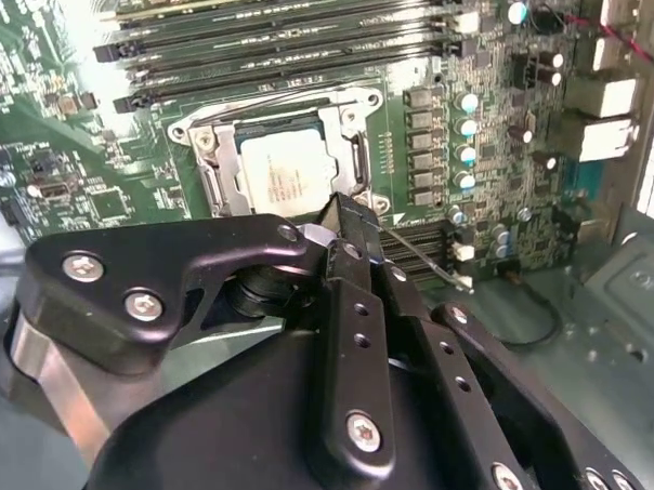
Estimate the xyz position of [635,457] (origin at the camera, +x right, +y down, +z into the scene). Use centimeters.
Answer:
(11.9, 8.2, 16.6)

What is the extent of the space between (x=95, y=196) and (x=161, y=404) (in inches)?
7.26

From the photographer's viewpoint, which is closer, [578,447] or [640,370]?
[578,447]

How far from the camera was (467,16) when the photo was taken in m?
0.18

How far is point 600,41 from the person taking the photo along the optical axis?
7.52 inches

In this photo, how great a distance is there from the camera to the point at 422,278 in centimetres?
26.0

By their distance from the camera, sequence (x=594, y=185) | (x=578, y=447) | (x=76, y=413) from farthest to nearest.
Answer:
(x=594, y=185) > (x=578, y=447) > (x=76, y=413)

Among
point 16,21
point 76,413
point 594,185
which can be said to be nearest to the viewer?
point 76,413

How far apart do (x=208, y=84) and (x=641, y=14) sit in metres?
0.19

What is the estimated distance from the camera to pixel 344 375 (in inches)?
2.88

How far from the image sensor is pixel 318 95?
0.20m

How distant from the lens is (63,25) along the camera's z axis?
0.579ft

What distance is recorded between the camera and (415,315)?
0.11 metres

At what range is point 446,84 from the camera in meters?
0.21

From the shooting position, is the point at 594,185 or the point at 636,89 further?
the point at 594,185

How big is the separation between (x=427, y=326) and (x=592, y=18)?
174 mm

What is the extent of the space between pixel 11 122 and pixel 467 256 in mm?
235

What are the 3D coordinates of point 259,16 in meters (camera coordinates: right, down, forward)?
(-0.029, -0.098, 0.182)

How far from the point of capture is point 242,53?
18.8 cm

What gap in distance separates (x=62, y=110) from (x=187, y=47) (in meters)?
0.07

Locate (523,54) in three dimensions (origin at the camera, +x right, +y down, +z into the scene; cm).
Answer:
(9.3, -9.0, 20.2)

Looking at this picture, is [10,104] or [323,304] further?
[10,104]

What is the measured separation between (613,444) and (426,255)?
4.82 inches
